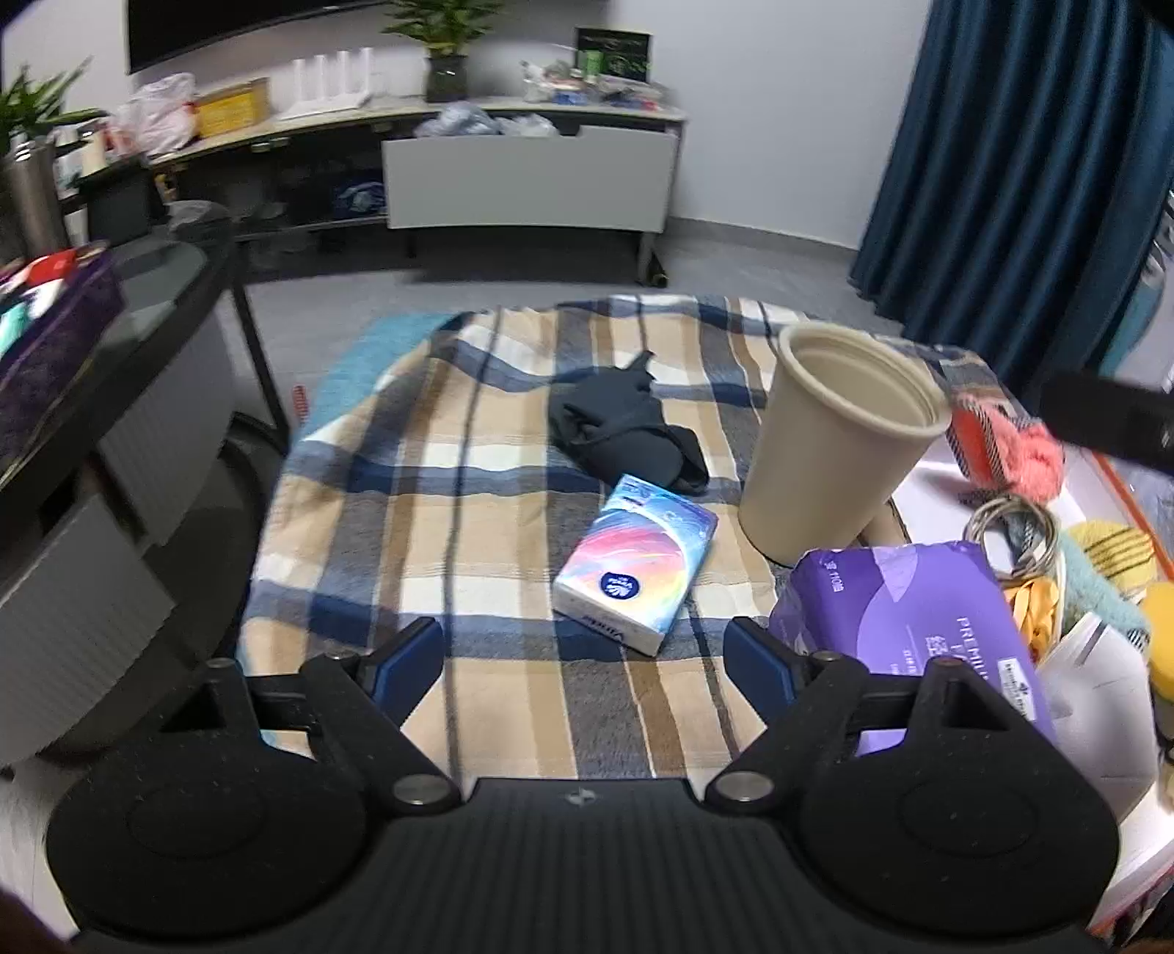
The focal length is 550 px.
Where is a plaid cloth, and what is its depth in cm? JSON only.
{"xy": [456, 514], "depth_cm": 23.2}
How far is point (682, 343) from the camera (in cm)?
33.3
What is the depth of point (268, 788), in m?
0.052
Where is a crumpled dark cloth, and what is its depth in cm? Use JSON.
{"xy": [624, 430], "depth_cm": 23.4}
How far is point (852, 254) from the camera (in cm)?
128.9
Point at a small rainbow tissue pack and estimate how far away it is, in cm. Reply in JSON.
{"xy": [635, 564], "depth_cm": 20.1}
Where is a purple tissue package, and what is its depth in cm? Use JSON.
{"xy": [910, 624], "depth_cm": 14.8}
